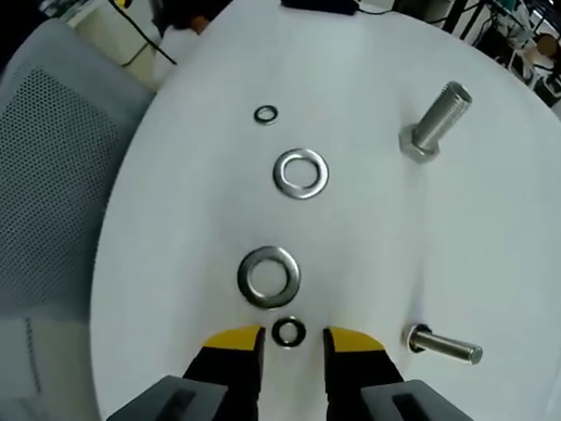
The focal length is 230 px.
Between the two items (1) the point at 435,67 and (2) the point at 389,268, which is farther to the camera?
(1) the point at 435,67

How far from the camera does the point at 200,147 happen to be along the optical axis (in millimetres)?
157

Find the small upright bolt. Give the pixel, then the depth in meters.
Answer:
(443, 346), 0.077 meters

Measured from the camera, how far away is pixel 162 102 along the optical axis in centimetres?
17.8

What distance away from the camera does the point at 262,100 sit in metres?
0.17

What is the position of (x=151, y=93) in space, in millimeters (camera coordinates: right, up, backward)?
(-128, 119, -183)

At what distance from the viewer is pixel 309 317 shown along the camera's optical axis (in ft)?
0.39

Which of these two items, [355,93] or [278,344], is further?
[355,93]

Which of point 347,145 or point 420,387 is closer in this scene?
point 420,387

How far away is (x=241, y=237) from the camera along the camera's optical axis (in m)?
0.14

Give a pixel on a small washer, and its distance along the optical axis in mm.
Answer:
[288,332], 116 mm

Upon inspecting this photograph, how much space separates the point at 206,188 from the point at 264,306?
0.08 meters

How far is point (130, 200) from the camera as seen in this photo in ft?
0.48

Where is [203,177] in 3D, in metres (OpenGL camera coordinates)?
(-0.052, 0.023, -0.149)

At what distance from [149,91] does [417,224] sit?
26.0cm

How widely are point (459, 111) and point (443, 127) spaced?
0.75 inches

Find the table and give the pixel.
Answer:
[537, 234]

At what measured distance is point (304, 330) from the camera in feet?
0.38

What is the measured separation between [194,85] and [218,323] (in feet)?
0.65

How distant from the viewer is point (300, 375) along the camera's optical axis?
0.11m
